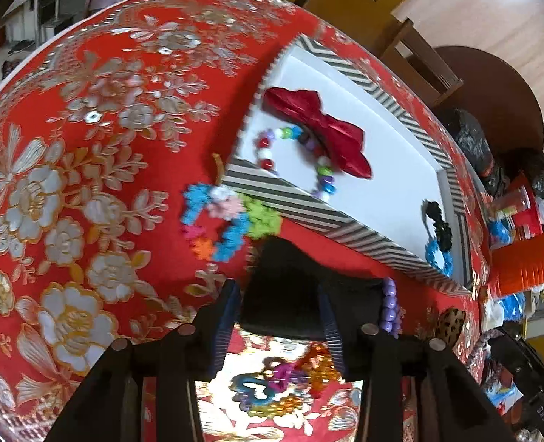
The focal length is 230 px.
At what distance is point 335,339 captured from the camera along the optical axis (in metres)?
0.079

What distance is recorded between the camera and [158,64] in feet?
0.512

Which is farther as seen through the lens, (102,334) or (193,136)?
(193,136)

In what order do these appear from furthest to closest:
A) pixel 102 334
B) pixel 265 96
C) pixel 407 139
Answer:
pixel 407 139, pixel 265 96, pixel 102 334

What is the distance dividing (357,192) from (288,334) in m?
0.141

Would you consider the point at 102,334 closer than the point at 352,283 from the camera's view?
Yes

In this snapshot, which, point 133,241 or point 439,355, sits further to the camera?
point 133,241

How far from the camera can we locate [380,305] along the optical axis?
0.457ft

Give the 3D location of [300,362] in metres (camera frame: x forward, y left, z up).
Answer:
(0.130, -0.018, -0.091)

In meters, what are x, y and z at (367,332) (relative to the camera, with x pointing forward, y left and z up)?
(0.071, -0.034, -0.040)

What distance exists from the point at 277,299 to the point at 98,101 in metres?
0.190

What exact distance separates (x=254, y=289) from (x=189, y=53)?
223 millimetres

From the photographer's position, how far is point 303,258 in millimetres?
127

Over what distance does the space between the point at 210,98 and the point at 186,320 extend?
0.539 ft

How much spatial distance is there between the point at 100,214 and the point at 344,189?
0.186 metres

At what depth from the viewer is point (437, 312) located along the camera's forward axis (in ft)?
0.713

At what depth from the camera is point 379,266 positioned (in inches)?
7.40

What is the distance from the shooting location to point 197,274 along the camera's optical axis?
123 millimetres

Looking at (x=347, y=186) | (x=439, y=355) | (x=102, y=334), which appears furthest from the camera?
(x=347, y=186)

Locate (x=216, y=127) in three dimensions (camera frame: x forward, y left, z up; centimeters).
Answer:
(16.0, 4.2, 6.9)

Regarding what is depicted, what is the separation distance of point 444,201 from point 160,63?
42.9 cm

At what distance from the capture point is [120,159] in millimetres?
121

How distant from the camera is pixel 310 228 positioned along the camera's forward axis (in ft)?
0.529
